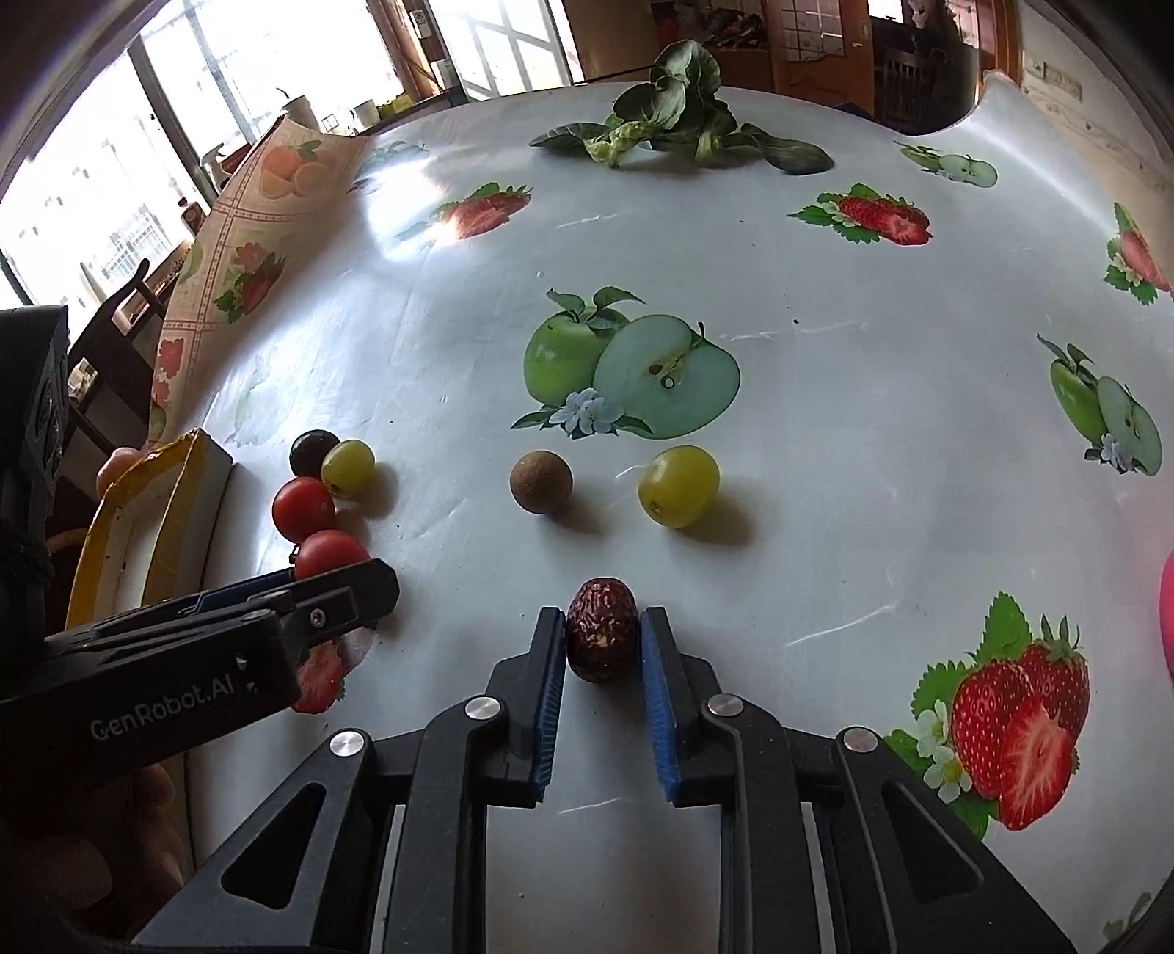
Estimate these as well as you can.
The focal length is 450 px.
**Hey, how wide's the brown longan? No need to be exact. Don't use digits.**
twenty-one millimetres

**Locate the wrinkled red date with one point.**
<602, 628>

